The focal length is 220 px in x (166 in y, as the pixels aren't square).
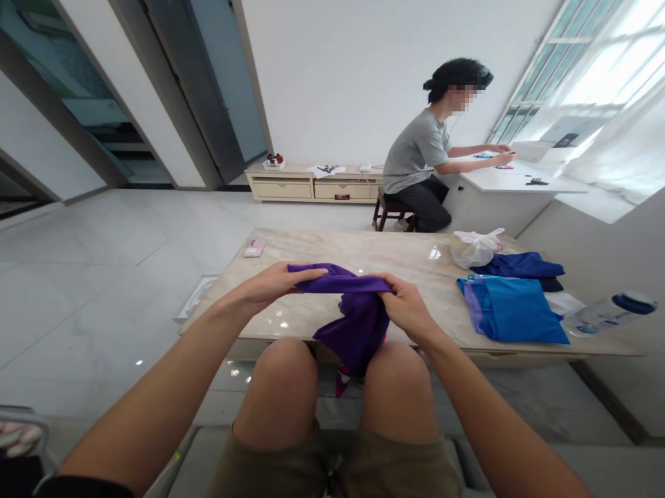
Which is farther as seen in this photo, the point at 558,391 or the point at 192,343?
the point at 558,391

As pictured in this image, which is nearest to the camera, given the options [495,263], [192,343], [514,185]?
[192,343]

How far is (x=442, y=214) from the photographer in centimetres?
128.4

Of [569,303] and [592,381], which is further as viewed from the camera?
[592,381]

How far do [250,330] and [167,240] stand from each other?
1733 millimetres

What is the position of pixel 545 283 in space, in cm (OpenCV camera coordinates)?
(78.3, 17.1, 77.6)

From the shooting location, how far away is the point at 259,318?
110.58 inches

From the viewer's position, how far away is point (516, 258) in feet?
2.780

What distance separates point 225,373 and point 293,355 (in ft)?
2.780

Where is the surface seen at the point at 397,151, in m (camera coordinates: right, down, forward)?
(0.377, -0.743, 1.238)

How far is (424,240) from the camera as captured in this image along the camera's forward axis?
3.369 feet

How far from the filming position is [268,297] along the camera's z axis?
29.8cm

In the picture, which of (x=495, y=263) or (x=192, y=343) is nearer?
(x=192, y=343)

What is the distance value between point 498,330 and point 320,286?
609 mm

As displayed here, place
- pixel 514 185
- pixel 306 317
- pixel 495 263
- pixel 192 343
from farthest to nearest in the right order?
pixel 514 185 > pixel 495 263 > pixel 306 317 > pixel 192 343

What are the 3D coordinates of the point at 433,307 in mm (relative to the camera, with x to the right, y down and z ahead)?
(335, 257, 709)

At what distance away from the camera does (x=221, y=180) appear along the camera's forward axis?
2935mm

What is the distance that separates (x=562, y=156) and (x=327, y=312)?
248.4cm

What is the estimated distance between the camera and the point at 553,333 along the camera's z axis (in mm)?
604

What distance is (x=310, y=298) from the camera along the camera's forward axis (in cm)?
73.4

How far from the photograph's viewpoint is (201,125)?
2.372 m

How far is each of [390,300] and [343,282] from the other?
7.9 centimetres

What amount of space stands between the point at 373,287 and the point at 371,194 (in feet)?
6.772
